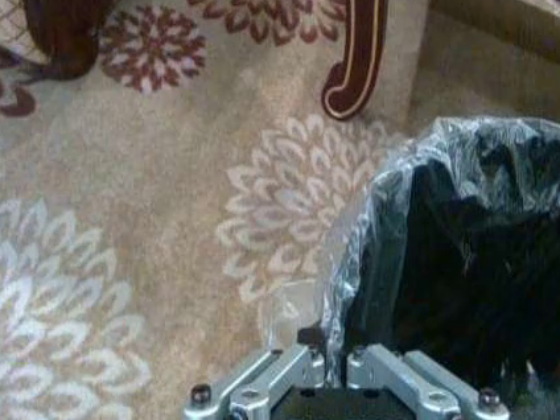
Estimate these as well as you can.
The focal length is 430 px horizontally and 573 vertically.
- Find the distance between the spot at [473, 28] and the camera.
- 106.0 cm.
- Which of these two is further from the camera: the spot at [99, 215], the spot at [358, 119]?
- The spot at [358, 119].
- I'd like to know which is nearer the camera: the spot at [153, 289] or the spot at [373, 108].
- The spot at [153, 289].
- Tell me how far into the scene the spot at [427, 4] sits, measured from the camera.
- 108.5 cm.
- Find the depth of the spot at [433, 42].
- 101.0 cm.
